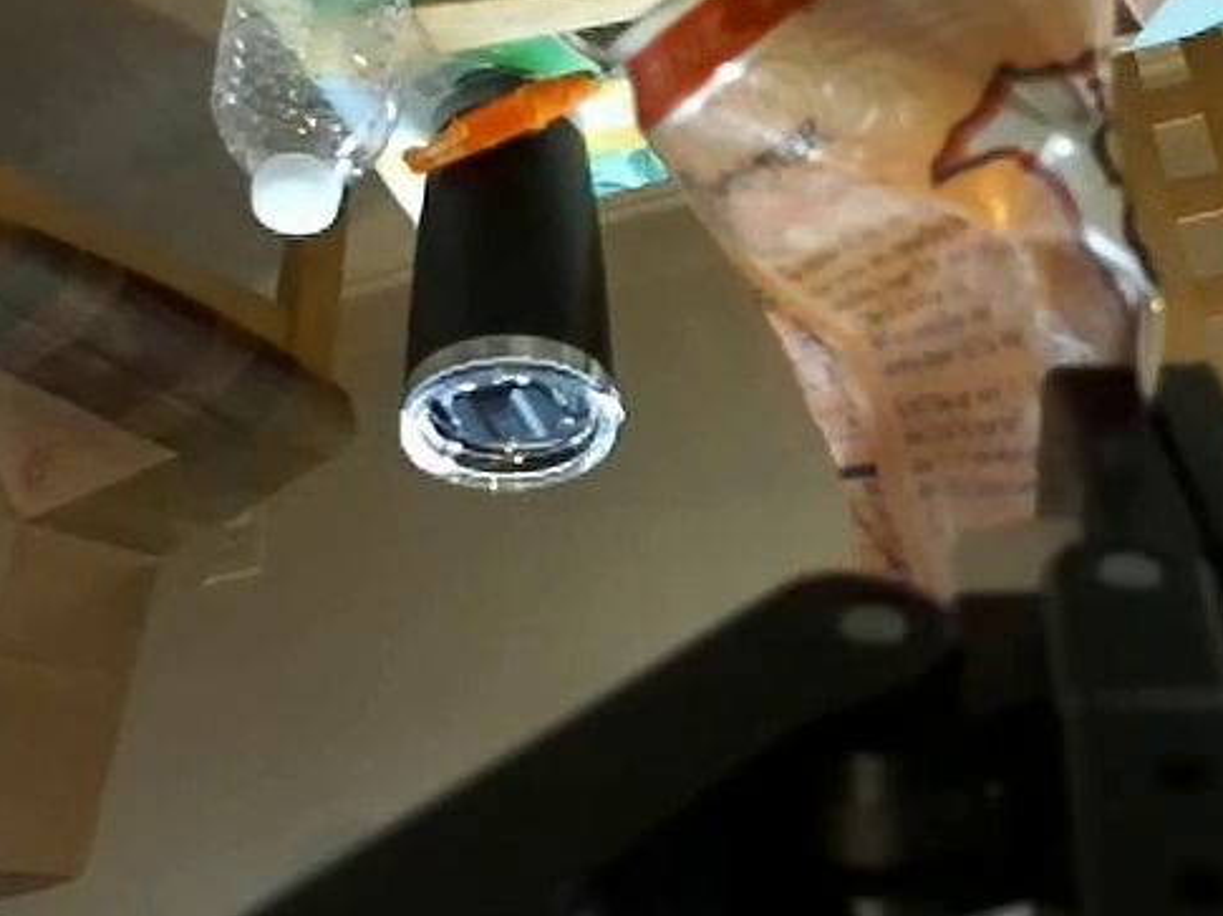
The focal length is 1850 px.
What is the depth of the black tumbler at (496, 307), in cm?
82.6
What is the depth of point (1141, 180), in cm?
109.9
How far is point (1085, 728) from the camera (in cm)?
10.1
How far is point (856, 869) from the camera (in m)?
0.12
